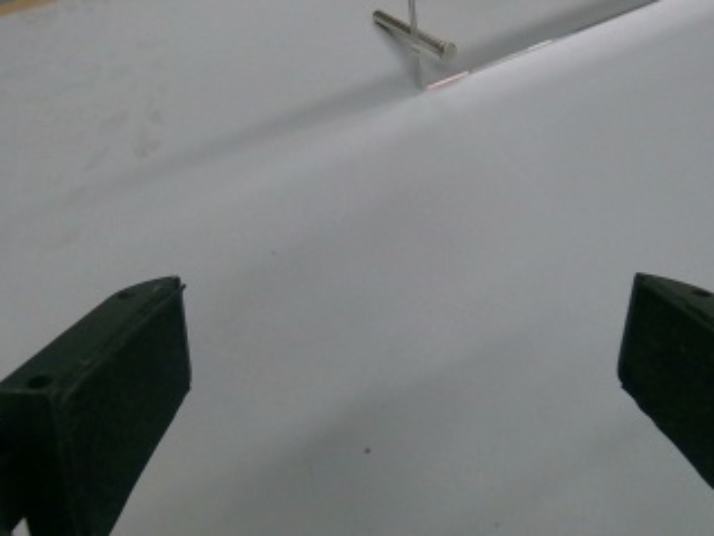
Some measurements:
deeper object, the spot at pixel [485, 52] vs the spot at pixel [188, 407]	The spot at pixel [485, 52].
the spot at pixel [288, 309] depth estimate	16.2 centimetres.
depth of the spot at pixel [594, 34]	24.2 centimetres.
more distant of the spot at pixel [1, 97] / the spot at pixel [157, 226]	The spot at pixel [1, 97].
